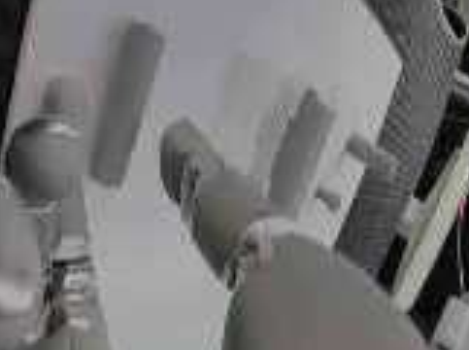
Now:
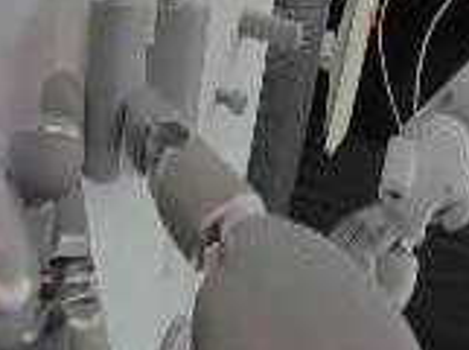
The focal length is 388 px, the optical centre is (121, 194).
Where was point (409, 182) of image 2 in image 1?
[458, 340]
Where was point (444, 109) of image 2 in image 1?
out of view
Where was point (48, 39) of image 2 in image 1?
[230, 83]
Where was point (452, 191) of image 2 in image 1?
out of view
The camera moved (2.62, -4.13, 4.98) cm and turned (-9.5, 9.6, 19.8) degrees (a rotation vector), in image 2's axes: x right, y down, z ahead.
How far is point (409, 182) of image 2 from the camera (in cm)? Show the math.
Same point in image 1: (458, 340)
Lens distortion: too large to triangulate
Estimated depth ≈ 33.4 cm
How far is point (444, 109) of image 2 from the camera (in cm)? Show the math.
Same point in image 1: out of view, so can't triangulate
Estimated depth ≈ 34.0 cm
